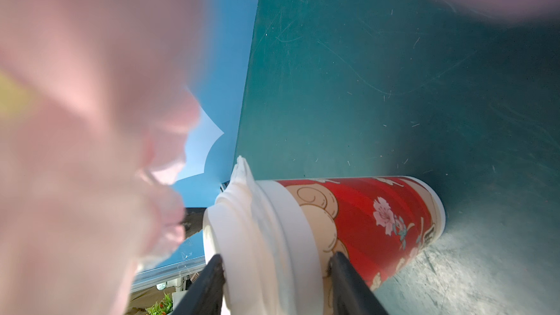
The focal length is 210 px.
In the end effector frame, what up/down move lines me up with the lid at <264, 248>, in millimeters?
up by 16 mm
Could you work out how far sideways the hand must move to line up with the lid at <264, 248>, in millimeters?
left by 3 mm
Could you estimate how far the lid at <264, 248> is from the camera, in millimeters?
87 mm
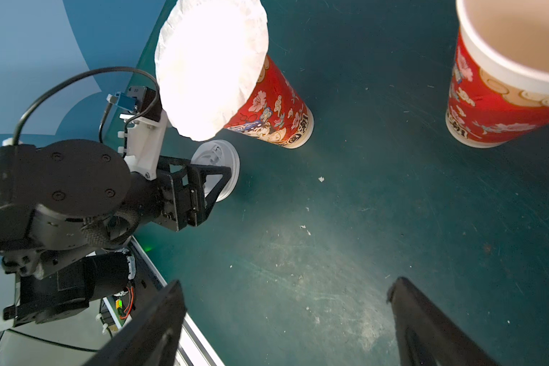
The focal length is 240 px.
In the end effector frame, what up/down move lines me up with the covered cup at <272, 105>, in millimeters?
up by 36 mm
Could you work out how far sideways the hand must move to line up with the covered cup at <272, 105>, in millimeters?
left by 9 mm
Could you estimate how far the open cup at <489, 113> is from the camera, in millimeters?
151 mm
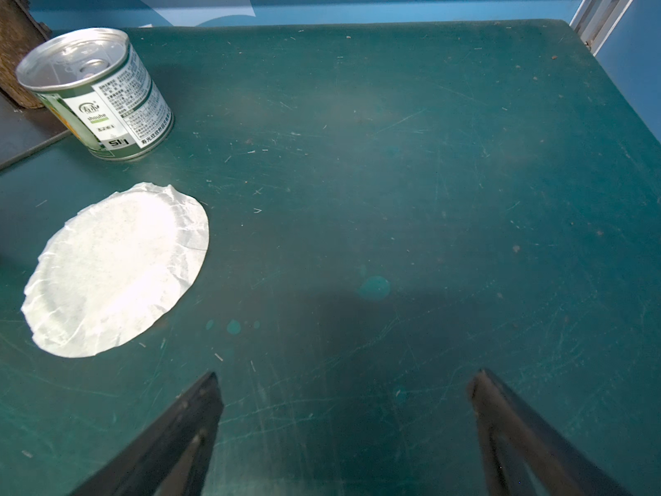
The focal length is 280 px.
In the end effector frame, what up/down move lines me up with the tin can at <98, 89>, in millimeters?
up by 88 mm
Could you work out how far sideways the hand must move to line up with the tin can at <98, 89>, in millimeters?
left by 174 mm
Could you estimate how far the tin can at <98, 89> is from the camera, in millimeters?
198 mm
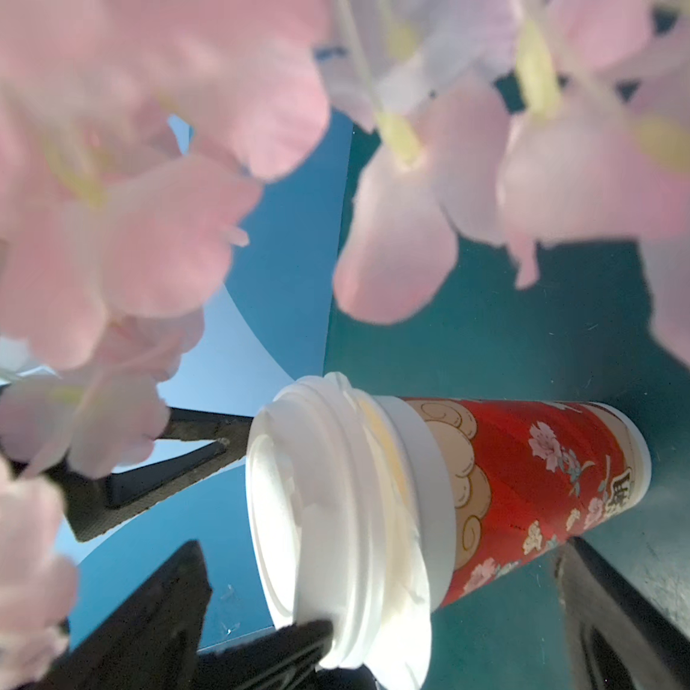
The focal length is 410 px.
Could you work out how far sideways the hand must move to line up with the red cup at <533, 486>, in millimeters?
right by 65 mm
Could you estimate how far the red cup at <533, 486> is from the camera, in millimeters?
163 mm
